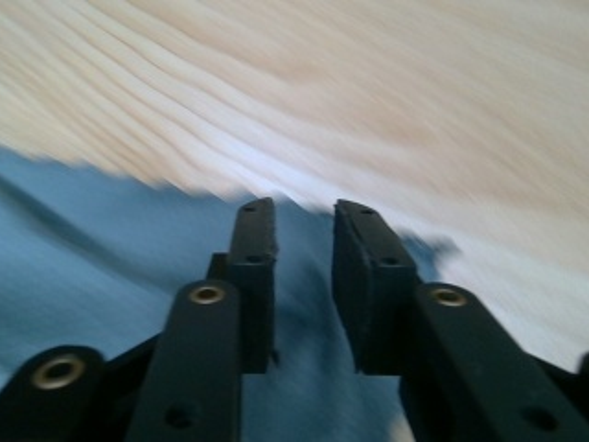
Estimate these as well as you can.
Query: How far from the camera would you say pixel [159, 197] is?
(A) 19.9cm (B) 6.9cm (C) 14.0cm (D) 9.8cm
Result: (C)
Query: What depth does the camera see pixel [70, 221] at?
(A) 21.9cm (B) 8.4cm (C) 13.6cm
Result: (C)
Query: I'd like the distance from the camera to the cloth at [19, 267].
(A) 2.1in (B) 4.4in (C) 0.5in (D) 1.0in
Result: (B)
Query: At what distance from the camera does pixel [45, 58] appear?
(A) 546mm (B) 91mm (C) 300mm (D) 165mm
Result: (D)
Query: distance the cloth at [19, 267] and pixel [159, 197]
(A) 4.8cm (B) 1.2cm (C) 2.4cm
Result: (A)
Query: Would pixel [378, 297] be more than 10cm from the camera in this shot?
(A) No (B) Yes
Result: (A)
